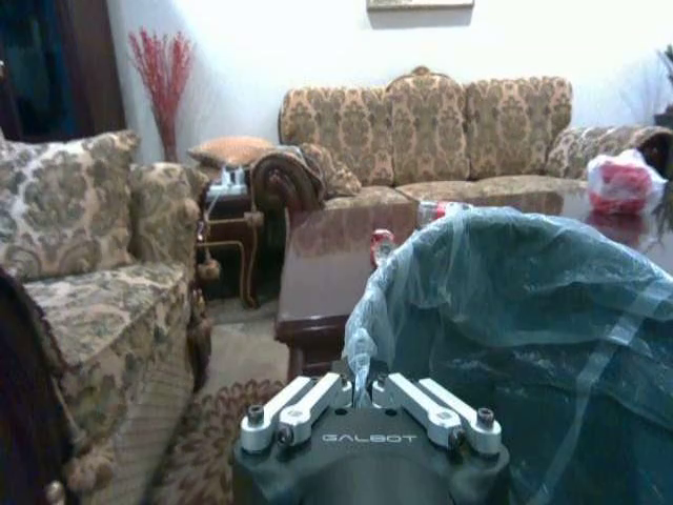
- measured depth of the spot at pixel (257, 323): 1.839 m.
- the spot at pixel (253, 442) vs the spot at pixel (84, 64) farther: The spot at pixel (84, 64).
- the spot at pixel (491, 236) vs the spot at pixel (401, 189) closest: The spot at pixel (491, 236).
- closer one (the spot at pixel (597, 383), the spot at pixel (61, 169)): The spot at pixel (597, 383).
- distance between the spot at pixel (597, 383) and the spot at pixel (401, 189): 2.034 m.
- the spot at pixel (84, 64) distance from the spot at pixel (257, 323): 1.633 m.
